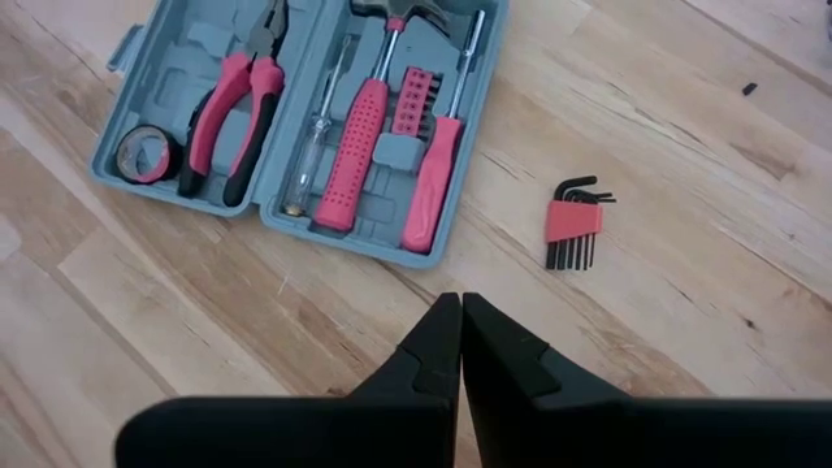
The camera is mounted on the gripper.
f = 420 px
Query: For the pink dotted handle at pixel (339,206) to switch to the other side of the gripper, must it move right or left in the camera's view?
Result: right
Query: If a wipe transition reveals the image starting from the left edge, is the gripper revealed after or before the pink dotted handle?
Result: after
